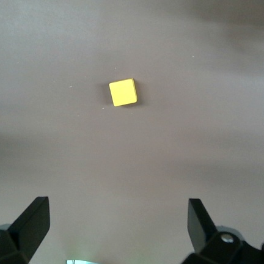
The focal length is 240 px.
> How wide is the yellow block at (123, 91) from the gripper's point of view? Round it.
5 cm
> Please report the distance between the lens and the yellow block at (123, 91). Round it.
49 cm
